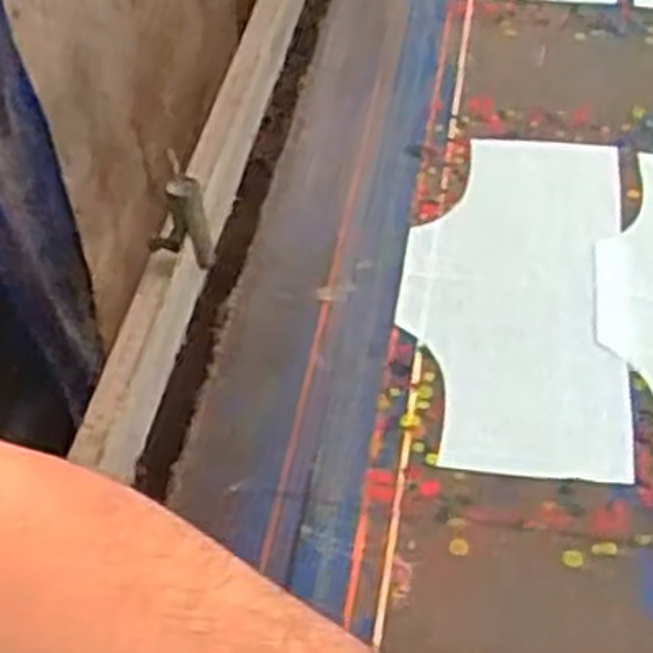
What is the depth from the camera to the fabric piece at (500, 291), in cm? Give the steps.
Edges: (502, 140), (519, 475)
Actual size across the line of sight ≈ 21.1 cm
Size in pixels = √((519 − 502)² + (475 − 140)²) = 335 px
Focal length ≈ 1070 px
Distance = focal length × actual size ÷ size in pixels = 1070 × 21.1 ÷ 335 = 67.4 cm
